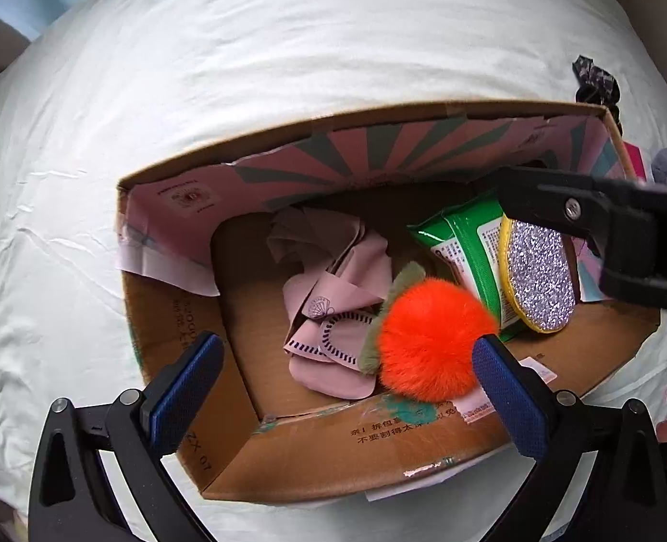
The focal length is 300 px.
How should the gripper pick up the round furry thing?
Close the jaws gently around its middle so the soft fluff isn't crushed or pulled out.

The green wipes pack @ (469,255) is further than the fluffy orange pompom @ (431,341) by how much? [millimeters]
23 millimeters

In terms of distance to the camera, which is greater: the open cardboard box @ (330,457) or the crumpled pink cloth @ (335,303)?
the crumpled pink cloth

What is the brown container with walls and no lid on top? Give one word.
box

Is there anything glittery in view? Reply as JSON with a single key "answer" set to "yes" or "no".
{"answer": "yes"}

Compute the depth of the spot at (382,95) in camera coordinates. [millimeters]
208 millimeters

